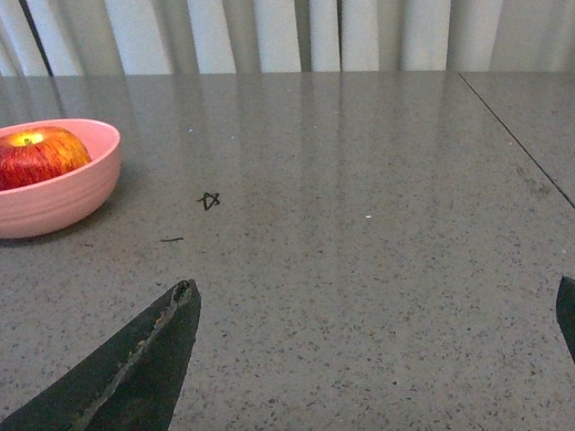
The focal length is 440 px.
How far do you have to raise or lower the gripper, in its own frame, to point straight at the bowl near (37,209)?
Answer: Down 9.1cm.
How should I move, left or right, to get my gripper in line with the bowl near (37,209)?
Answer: Left.
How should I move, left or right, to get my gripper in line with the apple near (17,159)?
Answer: Left.
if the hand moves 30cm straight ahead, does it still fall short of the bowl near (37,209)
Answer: Nope.
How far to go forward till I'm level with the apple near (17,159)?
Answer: About 21.8cm.
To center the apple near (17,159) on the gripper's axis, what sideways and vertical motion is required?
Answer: Left 24.3cm / down 7.5cm.
